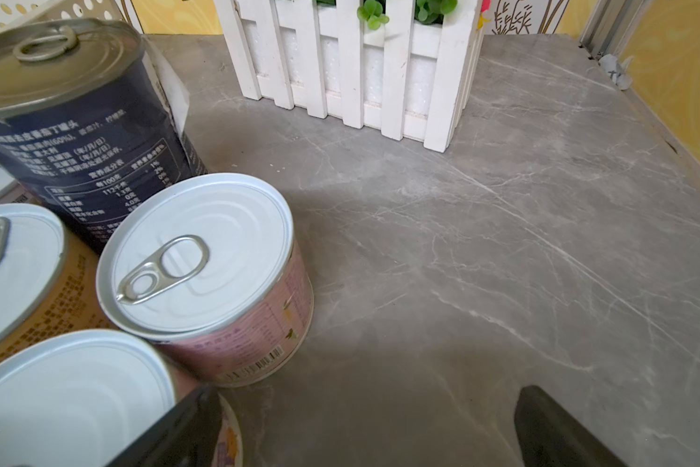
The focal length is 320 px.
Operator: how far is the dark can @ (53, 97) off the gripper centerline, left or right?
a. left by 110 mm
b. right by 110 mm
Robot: a
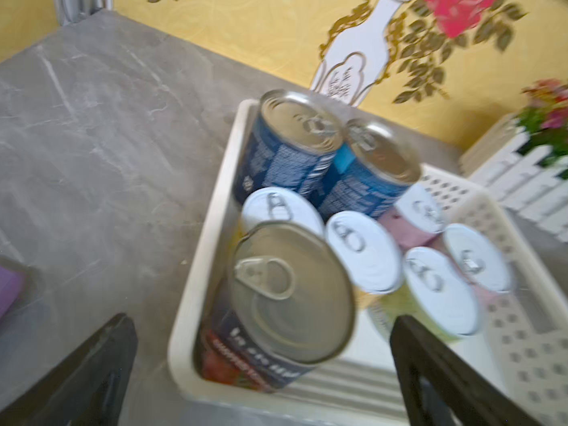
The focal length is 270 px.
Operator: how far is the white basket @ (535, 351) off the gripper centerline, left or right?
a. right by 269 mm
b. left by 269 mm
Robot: a
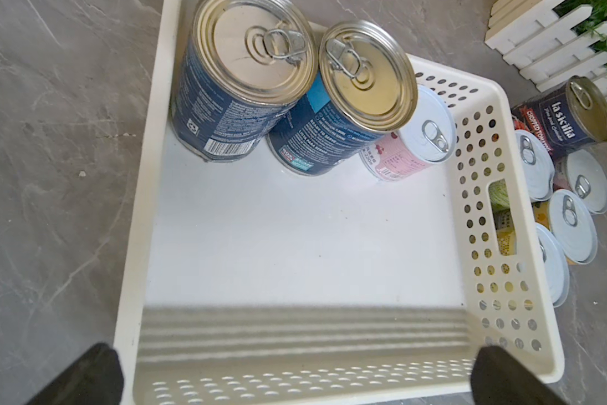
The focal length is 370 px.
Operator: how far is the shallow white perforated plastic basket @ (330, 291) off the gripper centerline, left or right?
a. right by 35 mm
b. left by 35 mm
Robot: a
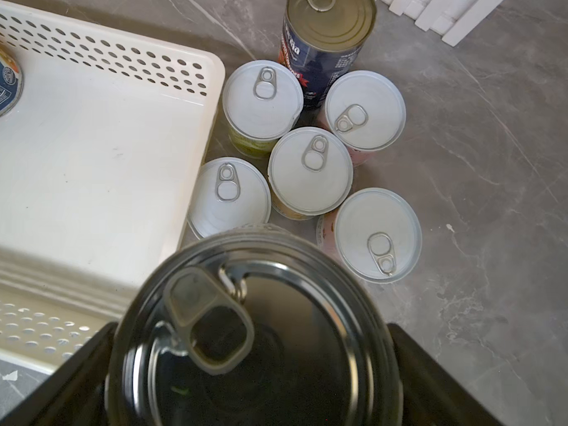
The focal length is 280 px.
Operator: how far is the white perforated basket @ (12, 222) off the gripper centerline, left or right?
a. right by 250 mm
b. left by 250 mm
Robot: b
